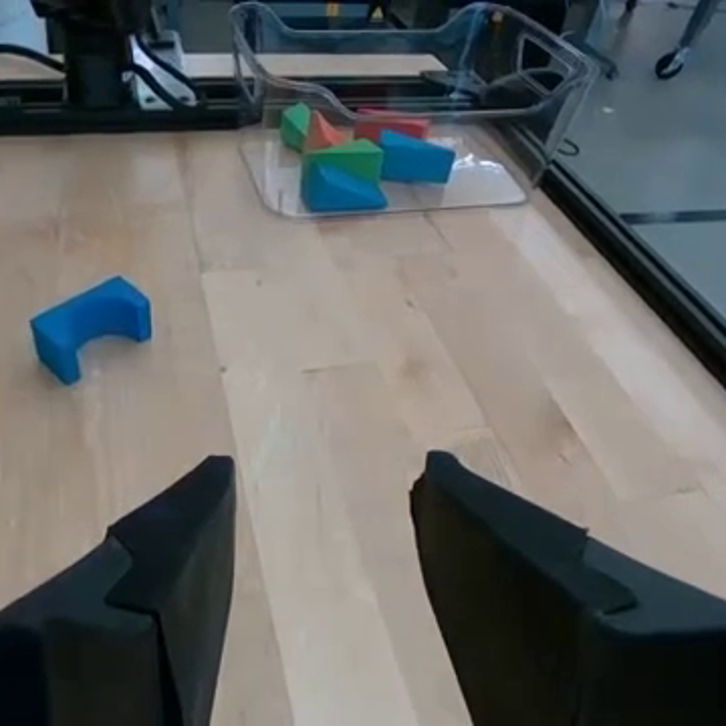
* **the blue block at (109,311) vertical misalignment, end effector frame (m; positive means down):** 0.047
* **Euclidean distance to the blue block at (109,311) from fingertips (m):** 0.288
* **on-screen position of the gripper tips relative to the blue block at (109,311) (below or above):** below
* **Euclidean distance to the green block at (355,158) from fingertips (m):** 0.444
